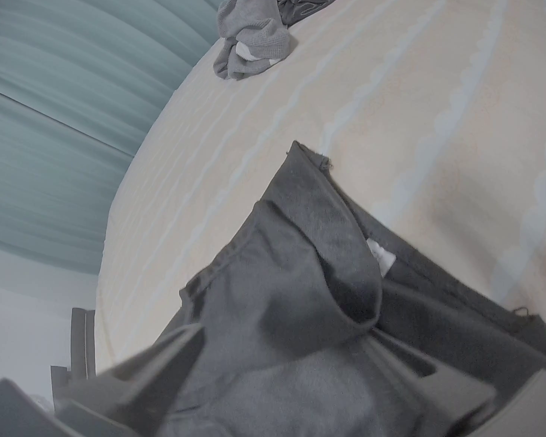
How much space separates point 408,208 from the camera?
0.337 feet

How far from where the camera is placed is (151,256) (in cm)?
30.7

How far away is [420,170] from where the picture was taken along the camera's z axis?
0.104 metres

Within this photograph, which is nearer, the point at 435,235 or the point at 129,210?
the point at 435,235

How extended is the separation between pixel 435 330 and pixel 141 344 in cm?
39.7

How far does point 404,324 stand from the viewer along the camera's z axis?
3.18 inches

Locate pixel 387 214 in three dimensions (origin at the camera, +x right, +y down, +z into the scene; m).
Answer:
(0.071, -0.003, 0.110)

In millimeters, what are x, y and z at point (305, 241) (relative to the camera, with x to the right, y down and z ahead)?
(22, 15, 131)

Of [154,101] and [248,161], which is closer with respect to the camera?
[248,161]

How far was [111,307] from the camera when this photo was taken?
1.465 feet

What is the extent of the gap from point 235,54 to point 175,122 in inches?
13.14

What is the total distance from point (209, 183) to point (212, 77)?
42.3 centimetres

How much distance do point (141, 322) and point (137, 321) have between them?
22 mm

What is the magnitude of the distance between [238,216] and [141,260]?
290mm

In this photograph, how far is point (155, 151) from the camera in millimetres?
581

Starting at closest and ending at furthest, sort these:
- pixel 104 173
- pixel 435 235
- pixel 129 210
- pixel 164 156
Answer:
pixel 435 235, pixel 164 156, pixel 129 210, pixel 104 173

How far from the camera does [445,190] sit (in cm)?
9.1

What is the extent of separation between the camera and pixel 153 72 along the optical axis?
0.964m

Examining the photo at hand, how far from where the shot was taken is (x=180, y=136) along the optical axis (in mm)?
424

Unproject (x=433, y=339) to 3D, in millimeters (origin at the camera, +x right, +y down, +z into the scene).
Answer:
(81, 59, 69)

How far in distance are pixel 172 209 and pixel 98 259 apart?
2.336m

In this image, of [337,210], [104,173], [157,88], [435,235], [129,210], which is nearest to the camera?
[435,235]
